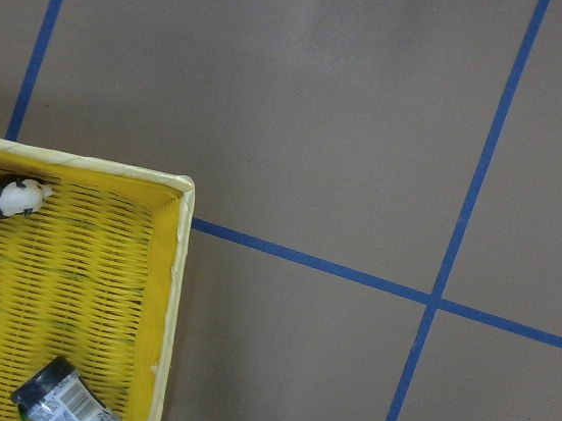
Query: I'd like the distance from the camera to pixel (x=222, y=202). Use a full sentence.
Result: In camera coordinates, pixel (x=222, y=202) has a depth of 0.422 metres.
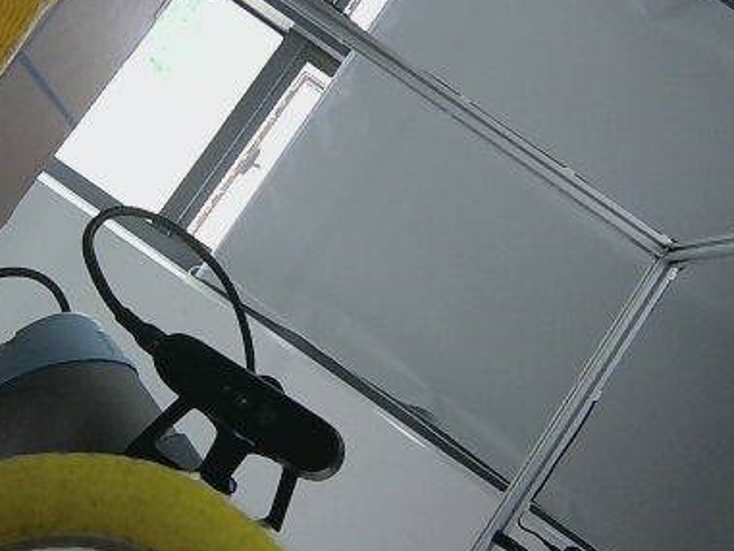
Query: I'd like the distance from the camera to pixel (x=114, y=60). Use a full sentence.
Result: In camera coordinates, pixel (x=114, y=60) has a depth of 1.354 metres.
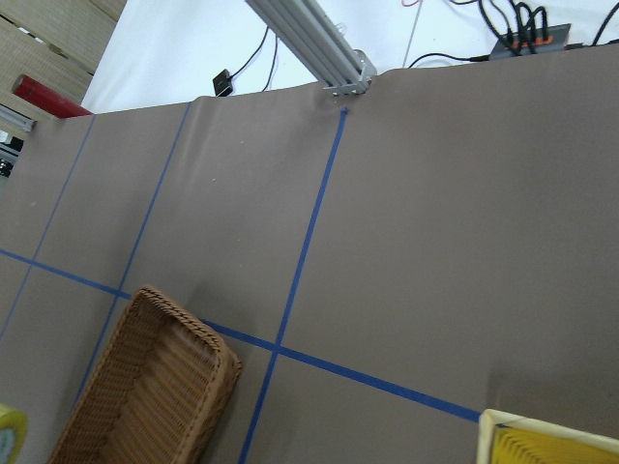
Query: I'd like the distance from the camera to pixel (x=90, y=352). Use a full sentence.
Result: In camera coordinates, pixel (x=90, y=352) has a depth of 0.818 metres.
